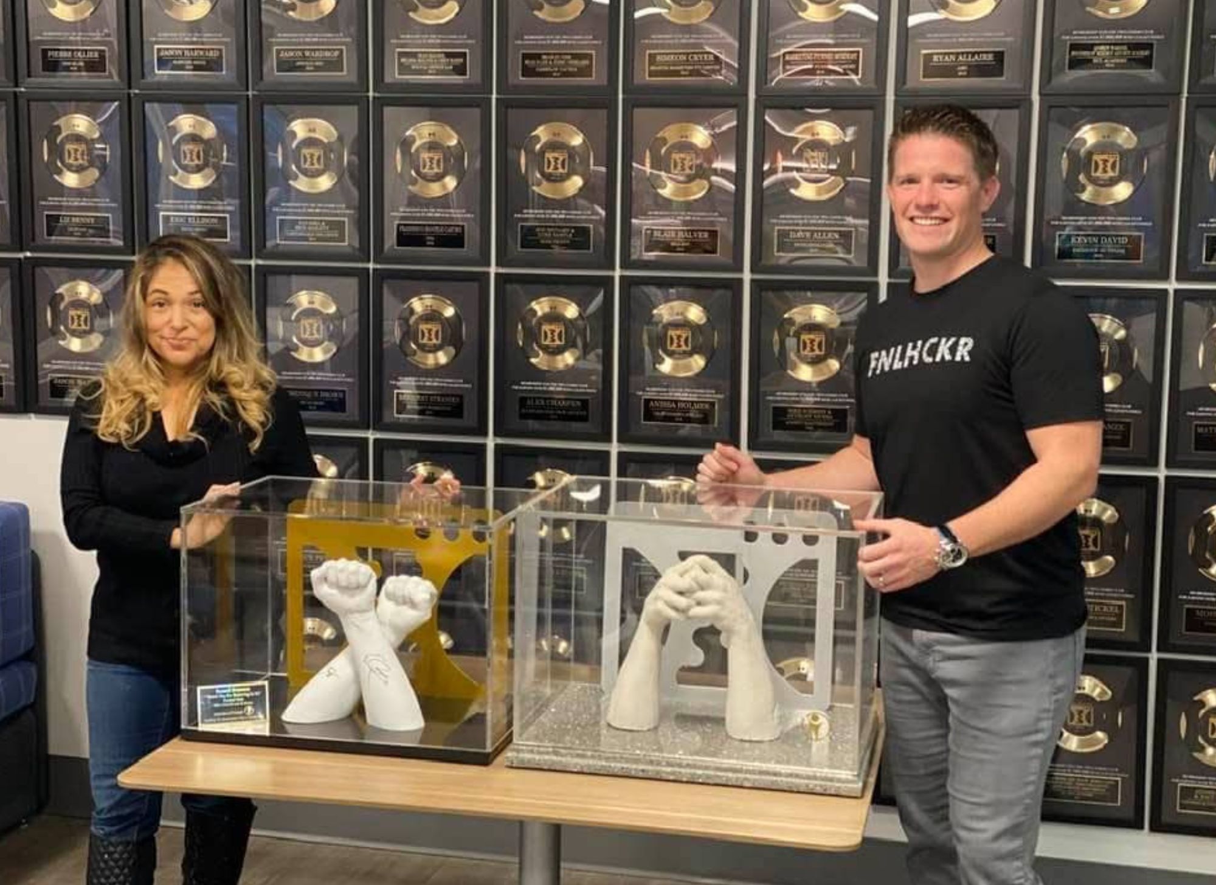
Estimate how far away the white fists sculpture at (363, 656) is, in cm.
186.4
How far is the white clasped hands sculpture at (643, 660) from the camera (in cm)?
179.3
